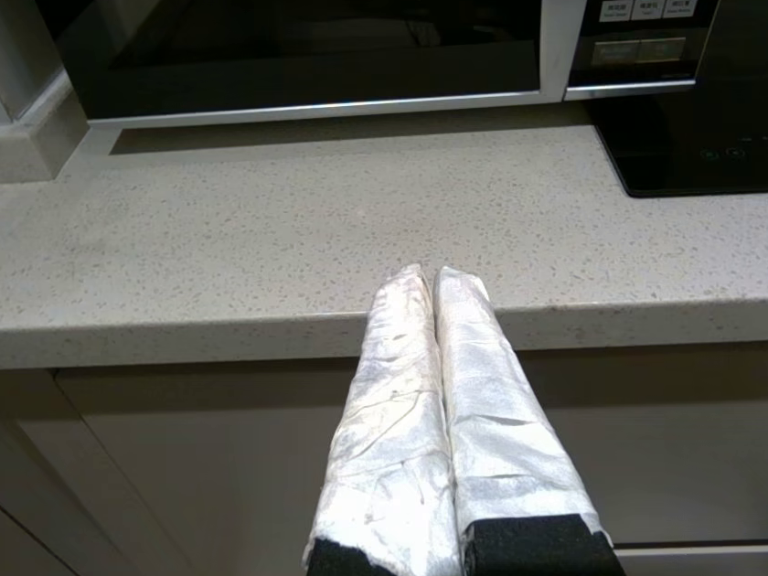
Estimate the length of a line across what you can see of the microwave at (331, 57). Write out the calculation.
Actual size: about 48.4 cm
Edge pixels: (61, 57), (701, 57)
Size in pixels = 701 - 61 = 640 px
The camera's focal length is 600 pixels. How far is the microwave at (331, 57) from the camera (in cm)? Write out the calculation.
Depth = focal length * actual size / size in pixels = 600 * 48.4 / 640 = 45.4 cm
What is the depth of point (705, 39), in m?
0.428
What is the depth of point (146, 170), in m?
0.498
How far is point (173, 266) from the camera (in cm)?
40.9
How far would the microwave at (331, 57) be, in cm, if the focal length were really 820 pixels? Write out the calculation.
Depth = focal length * actual size / size in pixels = 820 * 48.4 / 640 = 62.0 cm
